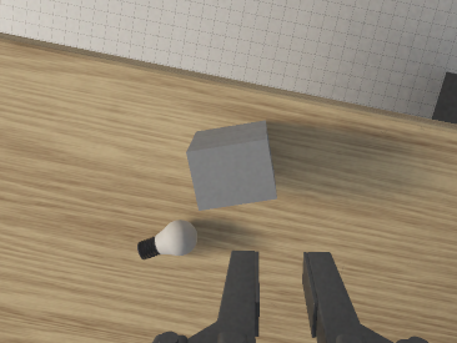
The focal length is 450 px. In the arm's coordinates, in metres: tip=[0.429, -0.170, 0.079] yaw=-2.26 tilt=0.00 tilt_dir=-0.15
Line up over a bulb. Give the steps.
Bulb: at (170, 241)
Where the gripper would land: (269, 156)
Offset right in the picture ≈ -0.064 m
Offset up in the picture ≈ -0.070 m
Picture right, in the arm's axes = (cos(yaw), sin(yaw)) = (cos(-2.26), sin(-2.26)) = (-0.636, -0.772)
Picture up, in the arm's axes = (-sin(yaw), cos(yaw)) = (0.772, -0.636)
Move = offset right × picture right + offset up × picture up = -0.064 × (-0.636, -0.772) + (-0.070) × (0.772, -0.636) = (-0.013, 0.094) m
New position = tip + move = (0.429, -0.170) + (-0.013, 0.094) = (0.416, -0.076) m
Distance to move = √((-0.013)² + 0.094²) = 0.095 m
Lined up before the move (within 0.02 m)? 0.095 ≥ 0.02, so no
